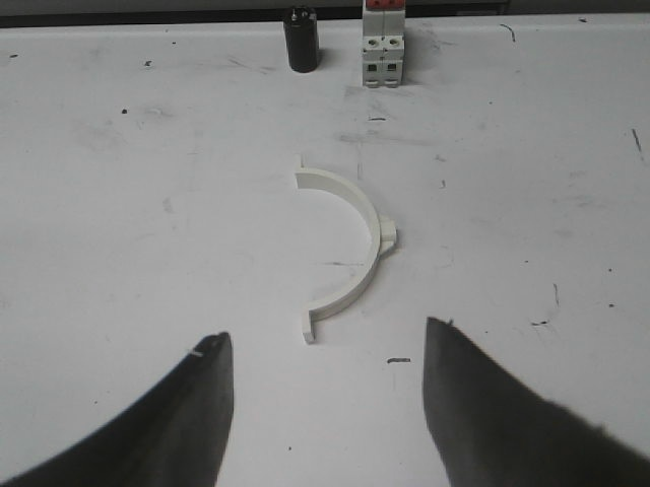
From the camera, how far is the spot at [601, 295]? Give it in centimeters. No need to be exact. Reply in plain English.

34 centimeters.

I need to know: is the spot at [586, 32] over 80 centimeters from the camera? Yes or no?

no

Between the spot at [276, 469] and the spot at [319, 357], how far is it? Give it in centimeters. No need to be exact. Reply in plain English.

7 centimeters or so.

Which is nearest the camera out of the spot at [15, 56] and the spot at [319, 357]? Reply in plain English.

Closer: the spot at [319, 357]

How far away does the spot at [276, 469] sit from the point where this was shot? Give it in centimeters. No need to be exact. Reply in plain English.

I'd say 30 centimeters.

